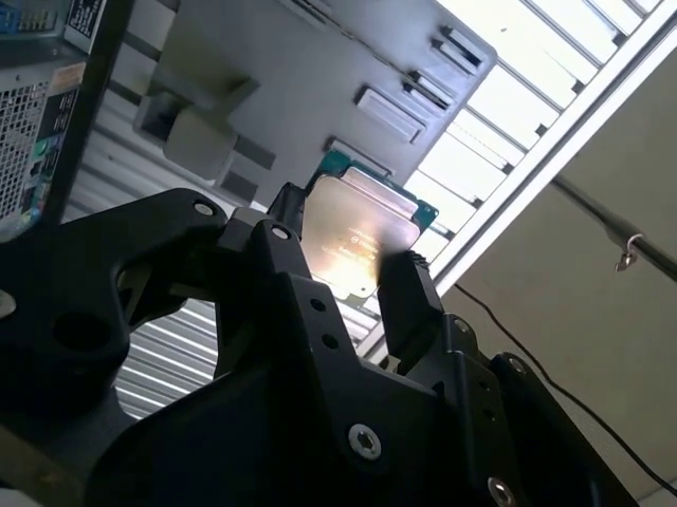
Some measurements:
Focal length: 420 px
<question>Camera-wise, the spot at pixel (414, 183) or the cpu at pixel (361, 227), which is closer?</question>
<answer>the cpu at pixel (361, 227)</answer>
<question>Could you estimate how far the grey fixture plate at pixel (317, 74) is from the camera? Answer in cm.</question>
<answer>32.0 cm</answer>
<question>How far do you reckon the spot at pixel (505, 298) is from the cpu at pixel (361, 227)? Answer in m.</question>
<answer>1.430 m</answer>
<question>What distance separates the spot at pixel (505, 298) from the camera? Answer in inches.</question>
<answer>56.9 in</answer>
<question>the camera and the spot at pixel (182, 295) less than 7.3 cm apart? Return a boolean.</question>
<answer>false</answer>
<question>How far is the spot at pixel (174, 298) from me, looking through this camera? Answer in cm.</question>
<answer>9.9 cm</answer>
